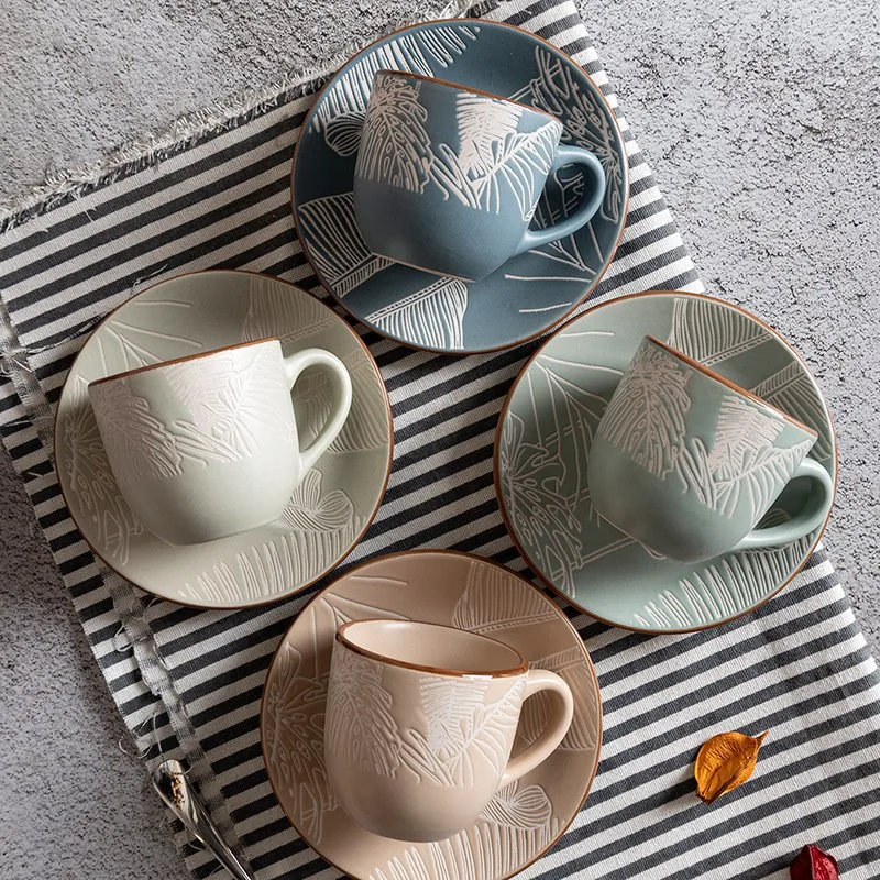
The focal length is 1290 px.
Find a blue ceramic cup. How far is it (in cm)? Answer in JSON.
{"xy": [460, 176], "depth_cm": 54.4}
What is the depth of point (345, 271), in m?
0.602
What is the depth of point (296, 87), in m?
0.621
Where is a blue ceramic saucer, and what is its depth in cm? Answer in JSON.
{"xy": [524, 273], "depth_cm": 60.3}
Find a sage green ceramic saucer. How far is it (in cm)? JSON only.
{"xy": [564, 459], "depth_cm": 60.9}
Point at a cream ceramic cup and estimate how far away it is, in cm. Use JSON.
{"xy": [212, 438], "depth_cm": 54.0}
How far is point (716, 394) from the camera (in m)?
0.532
